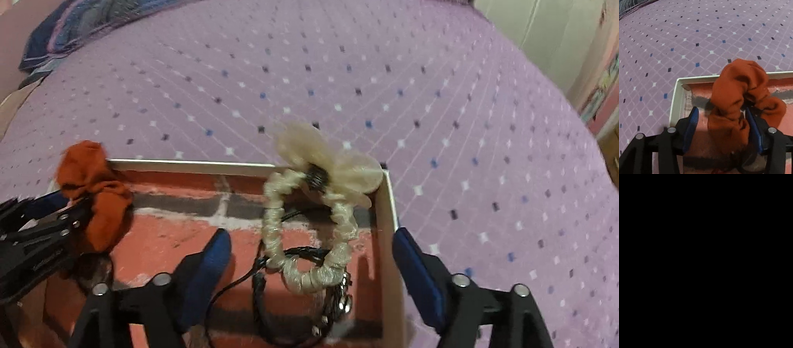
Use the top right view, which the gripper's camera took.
Question: ok so the orange scrunchie at (739, 90) and pixel (674, 76), which one is further away from the camera in this shot
Answer: Looks like pixel (674, 76).

Question: Tell me how far into the scene the white-rimmed tray at (676, 97) sits, measured from the camera.
Answer: Estimated at 136 millimetres.

Question: how far away is the purple diamond-pattern bedspread at (711, 31) from the camera in this shot
Answer: 228 millimetres, roughly.

Question: Does pixel (718, 28) lie beyond 110 millimetres of the camera? Write 1 for yes and 0 for no.
Answer: 1

Question: closer one? pixel (781, 36) / pixel (644, 49)
Answer: Pixel (781, 36) sits closer.

Question: how far away is pixel (721, 108) from the camera in this shot
Answer: 98 millimetres.

